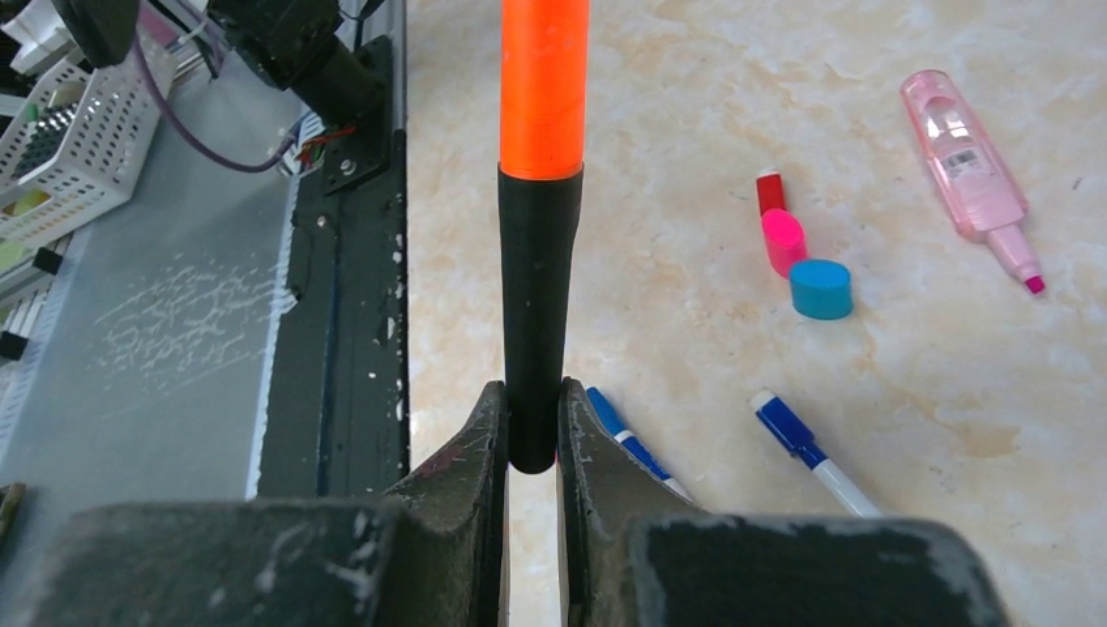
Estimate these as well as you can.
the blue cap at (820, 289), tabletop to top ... 3.0 centimetres
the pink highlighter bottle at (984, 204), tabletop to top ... 3.0 centimetres
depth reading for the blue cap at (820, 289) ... 24.7 centimetres
